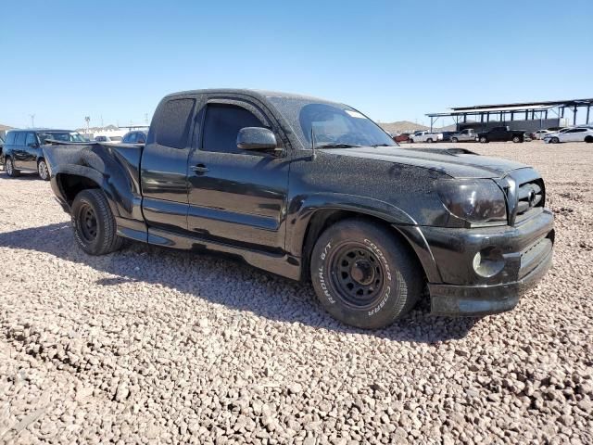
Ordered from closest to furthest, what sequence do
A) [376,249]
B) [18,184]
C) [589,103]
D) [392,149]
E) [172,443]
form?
[172,443] → [376,249] → [392,149] → [18,184] → [589,103]

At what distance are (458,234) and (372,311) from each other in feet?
2.71

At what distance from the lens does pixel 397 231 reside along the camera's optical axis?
298cm

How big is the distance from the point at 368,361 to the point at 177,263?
267 cm

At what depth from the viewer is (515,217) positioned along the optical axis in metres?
2.89

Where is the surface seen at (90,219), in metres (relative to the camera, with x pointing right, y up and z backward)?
(-2.47, 0.04, -5.11)

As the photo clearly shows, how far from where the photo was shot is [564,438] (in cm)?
206

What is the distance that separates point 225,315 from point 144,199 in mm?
1738

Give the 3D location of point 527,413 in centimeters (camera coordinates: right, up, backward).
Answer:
(121, -100, -224)

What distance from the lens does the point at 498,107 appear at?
5378 centimetres

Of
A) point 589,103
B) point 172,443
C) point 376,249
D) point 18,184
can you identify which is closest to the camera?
point 172,443

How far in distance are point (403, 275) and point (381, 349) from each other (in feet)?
1.72

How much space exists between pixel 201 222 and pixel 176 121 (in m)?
1.13

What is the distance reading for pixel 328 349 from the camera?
2.90 meters

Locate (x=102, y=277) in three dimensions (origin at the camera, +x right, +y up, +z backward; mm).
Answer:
(-1955, -555, -4297)

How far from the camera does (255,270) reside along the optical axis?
4039mm

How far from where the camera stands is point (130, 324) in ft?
10.7

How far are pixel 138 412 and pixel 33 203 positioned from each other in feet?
28.5

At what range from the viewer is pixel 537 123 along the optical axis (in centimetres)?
5144

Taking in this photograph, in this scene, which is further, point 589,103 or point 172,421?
point 589,103

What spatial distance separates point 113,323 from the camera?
327 centimetres

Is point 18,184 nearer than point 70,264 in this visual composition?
No

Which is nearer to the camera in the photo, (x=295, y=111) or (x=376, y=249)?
(x=376, y=249)
